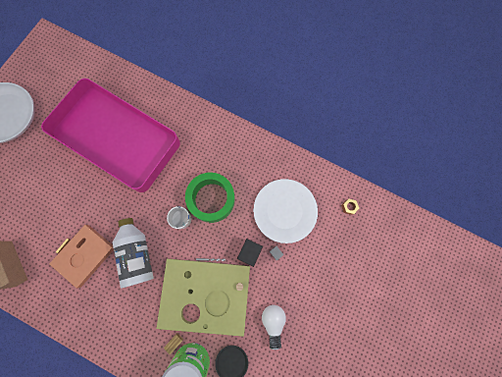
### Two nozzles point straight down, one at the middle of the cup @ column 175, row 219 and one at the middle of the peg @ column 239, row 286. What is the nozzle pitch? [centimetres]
19.8

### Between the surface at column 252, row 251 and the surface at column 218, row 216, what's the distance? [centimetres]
10.4

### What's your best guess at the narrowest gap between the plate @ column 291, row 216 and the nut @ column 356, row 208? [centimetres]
6.2

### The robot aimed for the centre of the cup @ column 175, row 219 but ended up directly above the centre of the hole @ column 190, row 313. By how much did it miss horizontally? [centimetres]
20.2

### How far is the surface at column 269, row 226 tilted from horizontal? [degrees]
23

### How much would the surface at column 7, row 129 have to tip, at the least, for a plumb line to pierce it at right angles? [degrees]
0

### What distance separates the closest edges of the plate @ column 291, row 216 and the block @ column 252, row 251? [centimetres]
2.4

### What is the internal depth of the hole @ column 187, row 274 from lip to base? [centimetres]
1.3

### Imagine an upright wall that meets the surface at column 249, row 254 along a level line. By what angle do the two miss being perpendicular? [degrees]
0

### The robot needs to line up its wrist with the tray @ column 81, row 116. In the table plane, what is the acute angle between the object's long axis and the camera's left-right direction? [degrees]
32

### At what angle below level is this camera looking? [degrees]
78

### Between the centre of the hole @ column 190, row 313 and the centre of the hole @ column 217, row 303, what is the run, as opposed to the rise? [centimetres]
5.9

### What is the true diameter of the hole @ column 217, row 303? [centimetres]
5.3

